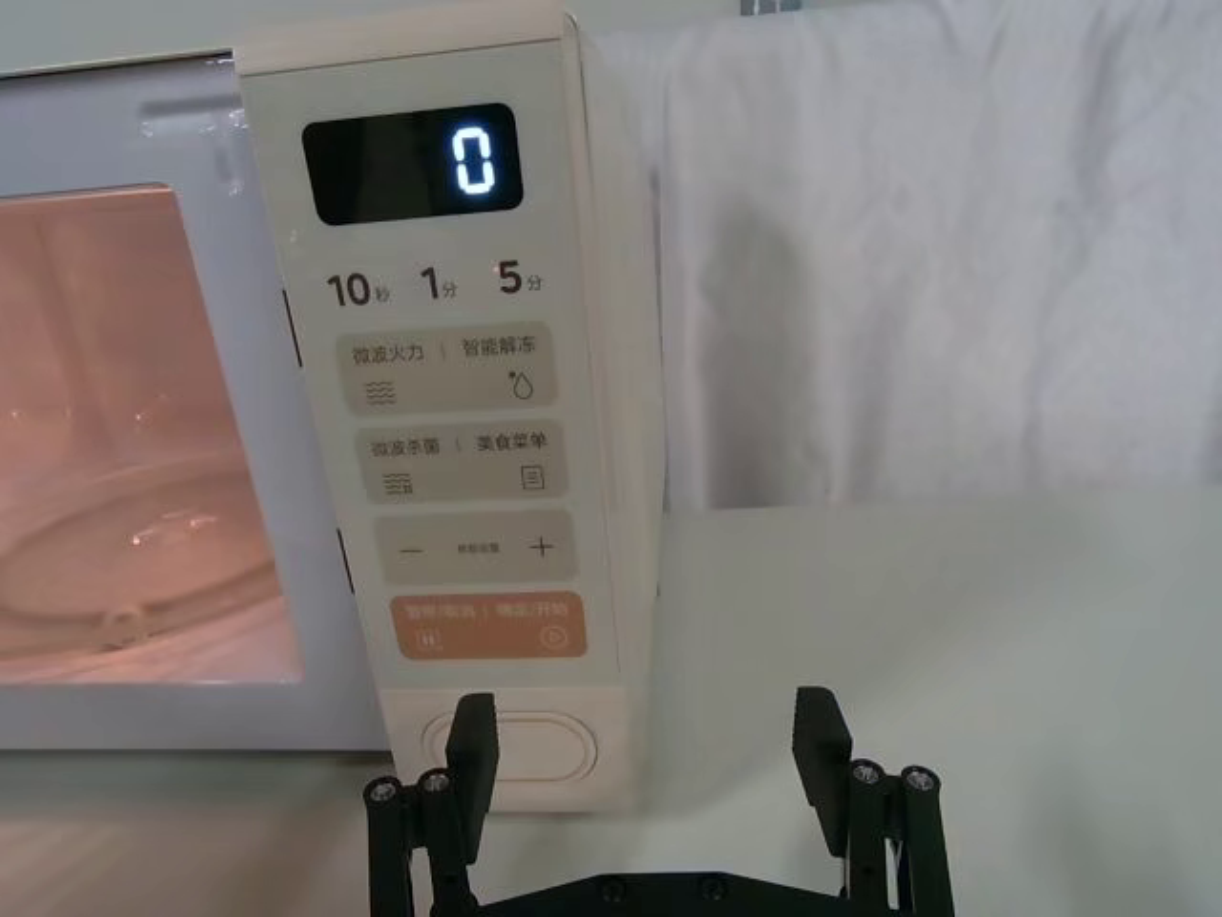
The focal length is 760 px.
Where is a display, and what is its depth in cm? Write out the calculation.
Pixel: (443, 161)
Edges: (310, 176), (519, 154)
Apparent size = √((519 − 310)² + (176 − 154)²) = 210 px
Real size ≈ 5.2 cm
Depth = focal length × real size ÷ apparent size = 760 × 5.2 ÷ 210 = 18.8 cm
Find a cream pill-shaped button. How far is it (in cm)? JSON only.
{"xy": [548, 746], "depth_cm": 24.3}
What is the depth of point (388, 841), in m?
0.139
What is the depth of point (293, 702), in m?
0.278
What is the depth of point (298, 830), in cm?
27.1
